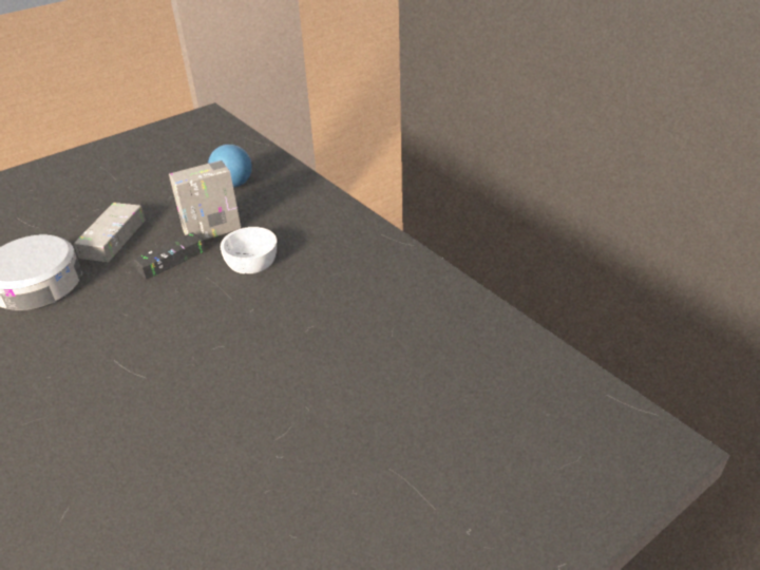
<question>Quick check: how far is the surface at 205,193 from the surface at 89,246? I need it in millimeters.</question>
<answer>131 mm.</answer>
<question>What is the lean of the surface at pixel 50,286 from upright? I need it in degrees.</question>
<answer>0°.</answer>
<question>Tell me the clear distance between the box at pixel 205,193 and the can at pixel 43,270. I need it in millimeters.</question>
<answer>111 mm.</answer>
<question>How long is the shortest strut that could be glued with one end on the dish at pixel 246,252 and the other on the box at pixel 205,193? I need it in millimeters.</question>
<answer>32 mm.</answer>
